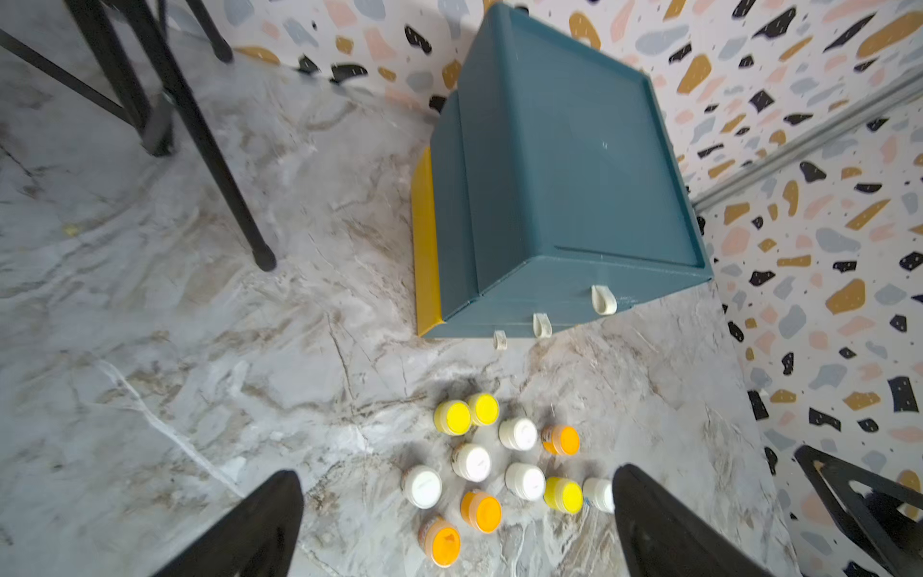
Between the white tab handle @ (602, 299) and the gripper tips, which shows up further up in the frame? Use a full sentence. The white tab handle @ (602, 299) is further up in the frame.
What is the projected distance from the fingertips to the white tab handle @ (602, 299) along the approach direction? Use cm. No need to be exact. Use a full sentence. The axial distance from the jaws to the white tab handle @ (602, 299) is 16 cm.
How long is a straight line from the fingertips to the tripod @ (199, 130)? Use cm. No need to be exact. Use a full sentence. The straight-line distance between the gripper tips and the tripod @ (199, 130) is 27 cm.
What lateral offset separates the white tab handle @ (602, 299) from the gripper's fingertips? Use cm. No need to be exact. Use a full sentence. The side offset from the fingertips to the white tab handle @ (602, 299) works out to 11 cm right.
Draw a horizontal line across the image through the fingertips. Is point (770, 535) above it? No.
